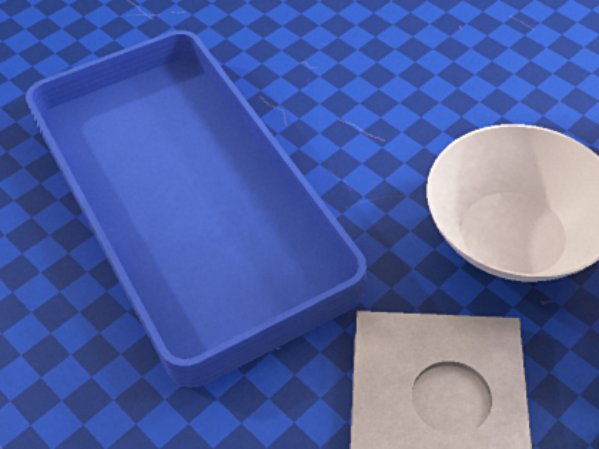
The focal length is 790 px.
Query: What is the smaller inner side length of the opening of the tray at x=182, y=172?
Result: 84 millimetres
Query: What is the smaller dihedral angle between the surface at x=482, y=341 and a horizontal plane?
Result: 0°
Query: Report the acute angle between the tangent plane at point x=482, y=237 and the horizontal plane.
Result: 0°
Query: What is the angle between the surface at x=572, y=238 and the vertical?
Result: 41°
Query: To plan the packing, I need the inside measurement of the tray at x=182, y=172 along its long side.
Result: 172 millimetres
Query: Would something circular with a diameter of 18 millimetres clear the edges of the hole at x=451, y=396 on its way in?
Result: yep
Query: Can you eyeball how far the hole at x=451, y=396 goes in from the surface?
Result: 4 millimetres
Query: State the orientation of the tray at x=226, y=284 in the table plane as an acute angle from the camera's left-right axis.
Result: 61°
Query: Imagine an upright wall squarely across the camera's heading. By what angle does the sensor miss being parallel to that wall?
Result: 53°
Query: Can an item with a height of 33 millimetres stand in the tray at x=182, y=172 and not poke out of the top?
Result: nope
